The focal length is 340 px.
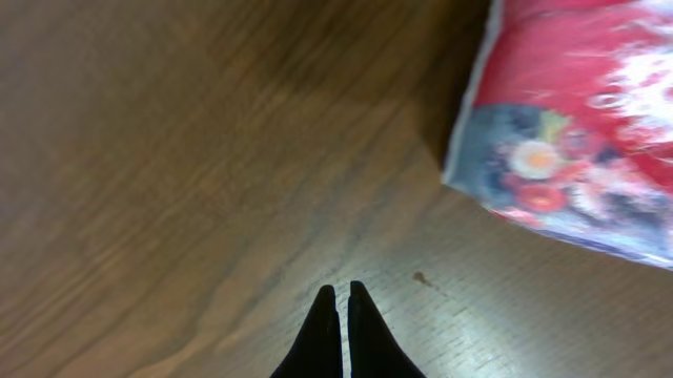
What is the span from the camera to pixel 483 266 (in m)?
0.18

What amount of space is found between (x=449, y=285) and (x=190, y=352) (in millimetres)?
162

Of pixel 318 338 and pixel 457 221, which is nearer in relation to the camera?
pixel 318 338

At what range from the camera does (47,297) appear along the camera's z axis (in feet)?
0.70

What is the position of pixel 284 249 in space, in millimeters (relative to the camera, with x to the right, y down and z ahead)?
(-27, 35, 191)

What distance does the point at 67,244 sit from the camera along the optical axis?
0.20 m

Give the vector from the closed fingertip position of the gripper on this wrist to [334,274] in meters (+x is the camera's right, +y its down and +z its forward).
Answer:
(0.001, 0.014, 0.096)

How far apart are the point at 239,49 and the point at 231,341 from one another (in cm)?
16.8

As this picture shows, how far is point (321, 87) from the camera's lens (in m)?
0.17

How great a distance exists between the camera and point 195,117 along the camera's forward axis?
0.595ft

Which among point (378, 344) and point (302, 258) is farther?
point (302, 258)

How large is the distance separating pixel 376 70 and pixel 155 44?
0.12m

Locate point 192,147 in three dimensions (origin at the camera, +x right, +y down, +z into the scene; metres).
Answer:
(-0.076, -0.022, 0.185)

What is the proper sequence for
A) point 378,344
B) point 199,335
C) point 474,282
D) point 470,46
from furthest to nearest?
point 199,335
point 474,282
point 470,46
point 378,344

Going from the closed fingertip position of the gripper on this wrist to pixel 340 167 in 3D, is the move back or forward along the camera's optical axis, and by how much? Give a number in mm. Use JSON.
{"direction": "forward", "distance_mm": 84}

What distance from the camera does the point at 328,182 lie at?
0.592 feet

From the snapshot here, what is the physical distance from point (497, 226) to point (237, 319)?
15.6cm

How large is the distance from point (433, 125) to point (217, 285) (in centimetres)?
15.0

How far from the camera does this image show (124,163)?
0.19 metres

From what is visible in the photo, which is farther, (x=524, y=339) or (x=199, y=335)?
(x=199, y=335)

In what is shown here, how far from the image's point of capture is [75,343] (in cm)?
21.9

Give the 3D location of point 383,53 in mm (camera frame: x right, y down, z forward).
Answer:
(24, -65, 165)

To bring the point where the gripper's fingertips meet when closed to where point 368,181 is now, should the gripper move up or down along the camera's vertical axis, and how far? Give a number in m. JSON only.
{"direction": "up", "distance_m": 0.038}

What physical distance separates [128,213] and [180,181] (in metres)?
0.04

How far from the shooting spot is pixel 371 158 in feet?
0.58

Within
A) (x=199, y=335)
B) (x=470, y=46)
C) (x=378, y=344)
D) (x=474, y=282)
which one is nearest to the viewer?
(x=378, y=344)

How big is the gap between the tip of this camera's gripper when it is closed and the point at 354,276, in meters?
0.10
